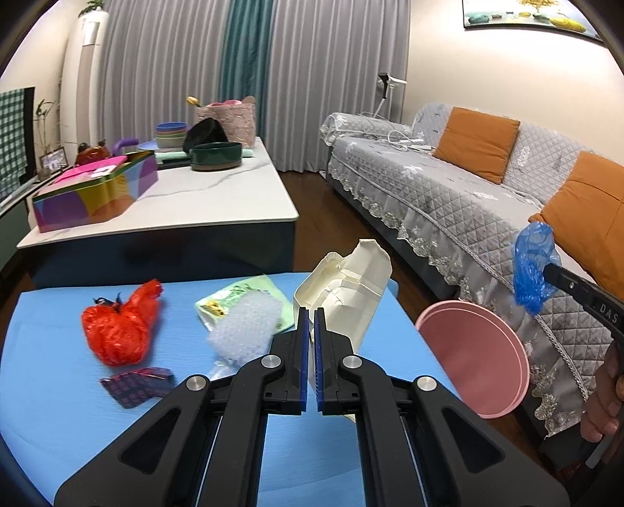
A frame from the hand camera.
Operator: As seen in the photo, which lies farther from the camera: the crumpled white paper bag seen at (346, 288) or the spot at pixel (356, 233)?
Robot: the spot at pixel (356, 233)
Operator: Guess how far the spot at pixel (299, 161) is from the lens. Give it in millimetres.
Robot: 2121 millimetres
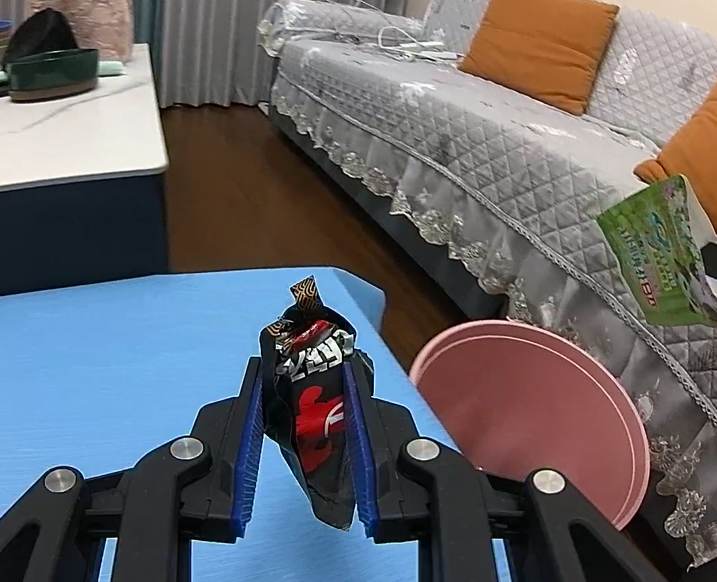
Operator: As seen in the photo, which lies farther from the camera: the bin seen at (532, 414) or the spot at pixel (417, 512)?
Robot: the bin seen at (532, 414)
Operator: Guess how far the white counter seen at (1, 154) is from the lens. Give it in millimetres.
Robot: 248 millimetres
